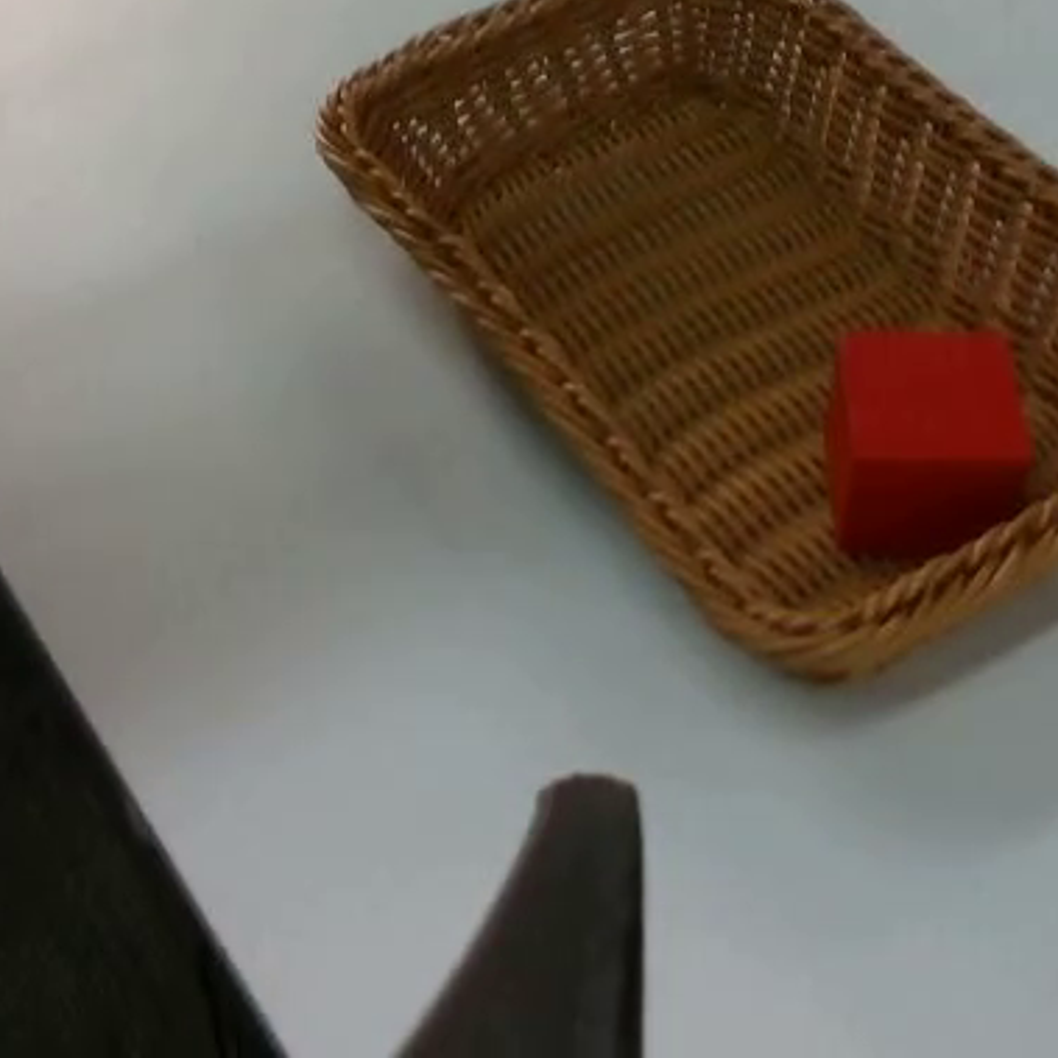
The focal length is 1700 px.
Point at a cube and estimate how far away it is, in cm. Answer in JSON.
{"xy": [925, 431], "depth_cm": 47.3}
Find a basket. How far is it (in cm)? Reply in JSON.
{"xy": [665, 166], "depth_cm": 63.0}
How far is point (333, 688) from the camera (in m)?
0.489
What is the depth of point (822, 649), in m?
0.433
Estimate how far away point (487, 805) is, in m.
0.464
